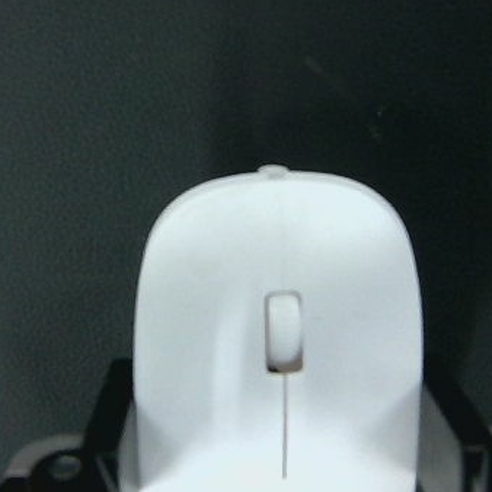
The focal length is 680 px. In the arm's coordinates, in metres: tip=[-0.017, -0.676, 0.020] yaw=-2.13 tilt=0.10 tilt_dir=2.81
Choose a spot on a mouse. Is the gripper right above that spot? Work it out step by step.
Mouse: at (280, 329)
Going straight down, the gripper lands at: (272, 390)
Gap right in the image ≈ 0.000 m
Gap up in the image ≈ 0.027 m
Image right, in the arm's axes = (cos(yaw), sin(yaw)) = (cos(-2.13), sin(-2.13)) = (-0.531, -0.848)
Image up, in the arm's axes = (-sin(yaw), cos(yaw)) = (0.848, -0.531)
Move = gap right * image right + gap up * image up = 0.000 * (-0.531, -0.848) + 0.027 * (0.848, -0.531) = (0.023, -0.014) m
New position = tip + move = (-0.017, -0.676) + (0.023, -0.014) = (0.006, -0.690) m
Distance to move = sqrt(0.023^2 + (-0.014)^2) = 0.027 m
Lined up (within 0.02 m)? 0.027 >= 0.02, so no
